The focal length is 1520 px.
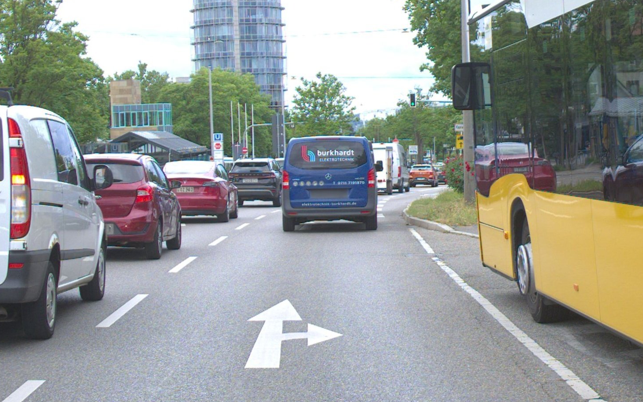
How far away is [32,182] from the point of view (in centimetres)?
1131

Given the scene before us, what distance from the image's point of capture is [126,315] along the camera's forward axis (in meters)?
14.3

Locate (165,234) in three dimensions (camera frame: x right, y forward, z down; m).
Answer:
(-2.16, 21.15, 0.46)

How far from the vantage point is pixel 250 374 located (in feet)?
35.1

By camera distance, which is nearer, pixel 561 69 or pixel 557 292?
pixel 557 292

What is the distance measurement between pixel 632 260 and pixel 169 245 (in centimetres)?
1246

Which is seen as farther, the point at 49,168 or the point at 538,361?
the point at 49,168

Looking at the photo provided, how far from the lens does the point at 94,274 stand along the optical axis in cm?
1398

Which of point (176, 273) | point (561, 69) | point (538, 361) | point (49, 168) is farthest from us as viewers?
point (176, 273)

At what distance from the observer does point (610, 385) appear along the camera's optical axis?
390 inches

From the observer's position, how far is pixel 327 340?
1244 cm

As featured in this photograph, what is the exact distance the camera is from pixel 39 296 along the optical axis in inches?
443

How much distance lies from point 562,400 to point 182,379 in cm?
263

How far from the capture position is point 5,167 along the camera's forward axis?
36.8 feet

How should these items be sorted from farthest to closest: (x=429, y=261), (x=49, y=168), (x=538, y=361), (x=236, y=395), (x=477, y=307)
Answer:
1. (x=429, y=261)
2. (x=477, y=307)
3. (x=49, y=168)
4. (x=538, y=361)
5. (x=236, y=395)

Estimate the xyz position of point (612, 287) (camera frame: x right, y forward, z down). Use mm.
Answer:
(1952, 10151, 580)

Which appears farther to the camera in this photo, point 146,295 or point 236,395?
point 146,295

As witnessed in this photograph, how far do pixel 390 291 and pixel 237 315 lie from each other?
2.89m

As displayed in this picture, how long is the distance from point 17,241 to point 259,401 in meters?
2.54

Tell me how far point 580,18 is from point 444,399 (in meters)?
2.94

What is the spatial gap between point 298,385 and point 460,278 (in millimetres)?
8327

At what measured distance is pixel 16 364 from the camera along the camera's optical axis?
11.1m

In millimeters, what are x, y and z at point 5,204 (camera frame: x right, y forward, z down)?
(-2333, 11235, 28)
